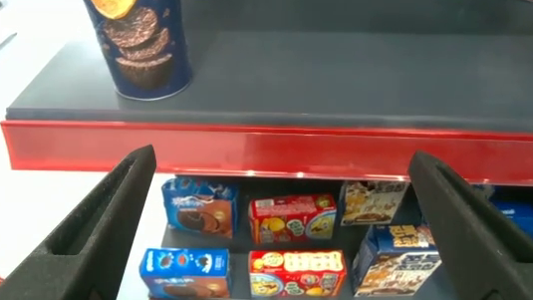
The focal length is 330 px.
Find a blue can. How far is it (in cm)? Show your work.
Position in the image: (137, 21)
Edge pixels: (103, 50), (183, 36)
Span in pixels = sqrt((183 - 103)^2 + (50 - 36)^2) = 81 px
Actual span ≈ 5.7 cm
Depth = focal length * actual span / span in pixels = 330 * 5.7 / 81 = 23.2 cm
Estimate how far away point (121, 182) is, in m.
0.105
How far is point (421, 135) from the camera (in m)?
0.232
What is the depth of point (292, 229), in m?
0.577
